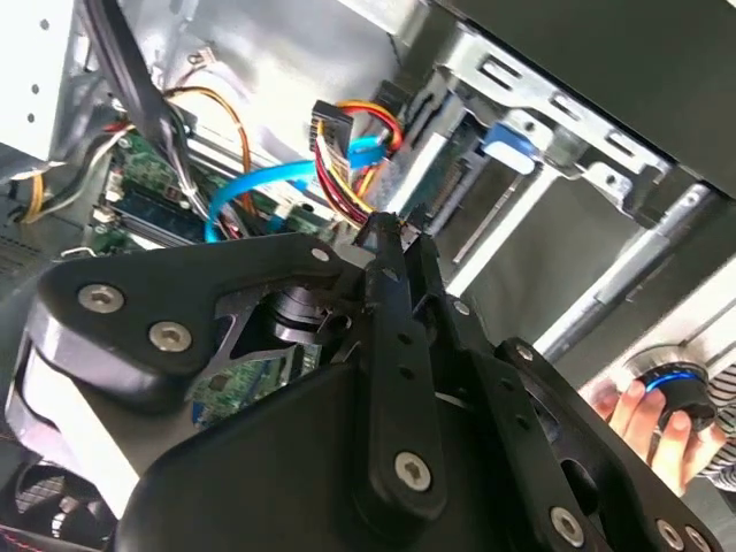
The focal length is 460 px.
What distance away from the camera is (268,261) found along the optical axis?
3.94 inches

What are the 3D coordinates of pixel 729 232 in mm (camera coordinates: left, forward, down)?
(-119, 148, -13)

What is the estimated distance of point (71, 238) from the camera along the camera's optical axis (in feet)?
1.07

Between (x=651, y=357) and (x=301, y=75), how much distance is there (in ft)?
1.22

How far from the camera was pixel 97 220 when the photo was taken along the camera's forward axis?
1.069 ft

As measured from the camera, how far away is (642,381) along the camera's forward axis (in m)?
0.39

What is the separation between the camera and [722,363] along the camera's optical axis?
1.357ft

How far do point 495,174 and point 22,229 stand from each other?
1.045 ft

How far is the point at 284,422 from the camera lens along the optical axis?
69mm

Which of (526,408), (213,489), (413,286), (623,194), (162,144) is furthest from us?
(162,144)

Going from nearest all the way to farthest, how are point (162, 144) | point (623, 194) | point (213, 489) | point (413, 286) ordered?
point (213, 489) → point (413, 286) → point (623, 194) → point (162, 144)

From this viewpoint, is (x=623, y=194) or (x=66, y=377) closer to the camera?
(x=66, y=377)

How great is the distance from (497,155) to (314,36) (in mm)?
180

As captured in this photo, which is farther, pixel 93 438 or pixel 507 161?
pixel 507 161

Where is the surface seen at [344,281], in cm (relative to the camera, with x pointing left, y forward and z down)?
(0.5, 11.1, 0.2)

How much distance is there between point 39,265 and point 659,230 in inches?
13.54

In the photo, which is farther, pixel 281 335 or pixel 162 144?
pixel 162 144

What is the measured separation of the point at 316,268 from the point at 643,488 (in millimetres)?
80

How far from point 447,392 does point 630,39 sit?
0.341 feet

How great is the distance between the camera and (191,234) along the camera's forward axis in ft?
1.00

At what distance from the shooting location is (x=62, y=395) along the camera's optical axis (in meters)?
0.07

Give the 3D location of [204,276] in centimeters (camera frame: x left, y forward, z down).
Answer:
(3.0, 8.6, 0.0)

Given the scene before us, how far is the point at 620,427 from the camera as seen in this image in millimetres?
394
